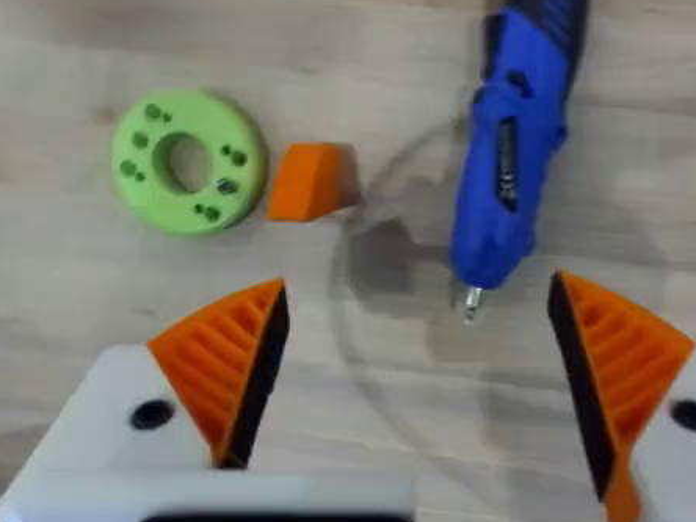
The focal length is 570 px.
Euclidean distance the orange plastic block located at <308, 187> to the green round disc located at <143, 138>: 13.3 cm
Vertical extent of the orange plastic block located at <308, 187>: 8.8 cm
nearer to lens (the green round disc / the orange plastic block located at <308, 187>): the orange plastic block
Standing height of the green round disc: 2.1 cm
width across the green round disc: 9.0 cm
